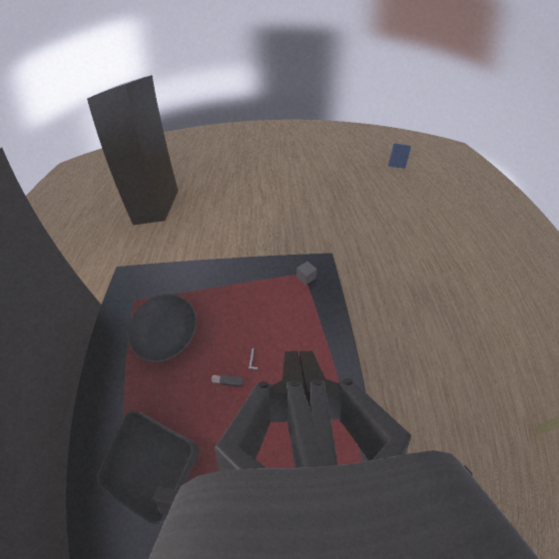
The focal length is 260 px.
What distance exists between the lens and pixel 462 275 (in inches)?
63.42

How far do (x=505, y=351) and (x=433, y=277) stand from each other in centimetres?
77.0

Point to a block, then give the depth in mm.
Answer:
(305, 273), 524 mm

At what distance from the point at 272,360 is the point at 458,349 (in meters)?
1.39

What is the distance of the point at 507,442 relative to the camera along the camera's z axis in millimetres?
821

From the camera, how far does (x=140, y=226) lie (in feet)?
6.51

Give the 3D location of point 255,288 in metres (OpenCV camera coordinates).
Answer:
(-0.052, 0.020, 0.536)

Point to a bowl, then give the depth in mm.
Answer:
[162,327], 469 mm

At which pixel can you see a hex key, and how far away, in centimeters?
(251, 360), 43.0 centimeters

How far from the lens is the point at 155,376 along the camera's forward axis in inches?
16.05

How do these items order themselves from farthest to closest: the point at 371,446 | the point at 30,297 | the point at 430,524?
the point at 30,297 > the point at 371,446 > the point at 430,524

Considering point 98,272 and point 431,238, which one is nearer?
point 98,272

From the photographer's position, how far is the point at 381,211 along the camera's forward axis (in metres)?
2.08

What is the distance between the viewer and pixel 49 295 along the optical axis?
481mm

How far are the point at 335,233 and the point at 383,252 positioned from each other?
388 mm

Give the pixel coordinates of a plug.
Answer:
[228,380]

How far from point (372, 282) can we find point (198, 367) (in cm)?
137.5

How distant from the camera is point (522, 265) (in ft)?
5.55

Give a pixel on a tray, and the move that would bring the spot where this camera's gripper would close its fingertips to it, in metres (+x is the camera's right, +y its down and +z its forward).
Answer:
[146, 464], offset (-0.232, 0.247, 0.133)

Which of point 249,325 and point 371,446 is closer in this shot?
point 371,446

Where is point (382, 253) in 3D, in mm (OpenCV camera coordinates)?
(750, -192, 1744)

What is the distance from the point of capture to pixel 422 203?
2208 mm
